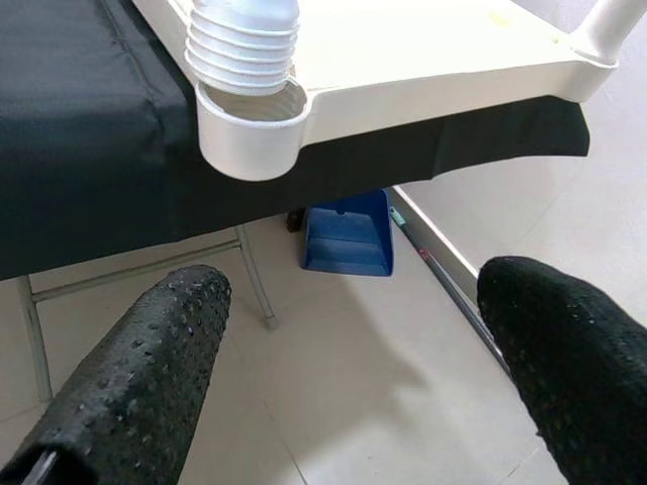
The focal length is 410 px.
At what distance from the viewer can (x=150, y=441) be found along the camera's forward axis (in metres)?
0.058

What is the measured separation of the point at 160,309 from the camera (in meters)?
0.070

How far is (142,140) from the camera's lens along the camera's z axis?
212mm

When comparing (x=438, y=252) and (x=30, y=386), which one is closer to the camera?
(x=30, y=386)

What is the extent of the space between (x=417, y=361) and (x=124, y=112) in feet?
2.728

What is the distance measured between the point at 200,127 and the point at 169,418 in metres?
0.177

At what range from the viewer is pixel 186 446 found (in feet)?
0.234

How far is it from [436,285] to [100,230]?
920 mm

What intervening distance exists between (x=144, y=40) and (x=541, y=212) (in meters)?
0.862

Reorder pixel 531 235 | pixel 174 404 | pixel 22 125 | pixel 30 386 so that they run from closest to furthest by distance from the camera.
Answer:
1. pixel 174 404
2. pixel 22 125
3. pixel 30 386
4. pixel 531 235

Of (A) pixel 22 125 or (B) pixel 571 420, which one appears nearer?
(B) pixel 571 420

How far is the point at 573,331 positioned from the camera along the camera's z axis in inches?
2.72

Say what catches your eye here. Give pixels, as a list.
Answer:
- round corner socket [254,131]

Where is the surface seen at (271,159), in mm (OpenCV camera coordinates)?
(-29, -42, 211)

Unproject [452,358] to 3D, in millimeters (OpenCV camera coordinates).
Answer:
(280, 263, 931)

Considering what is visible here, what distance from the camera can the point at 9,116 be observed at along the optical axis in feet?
0.602

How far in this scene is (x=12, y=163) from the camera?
0.187 meters

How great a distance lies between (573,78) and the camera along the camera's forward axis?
1.269 feet
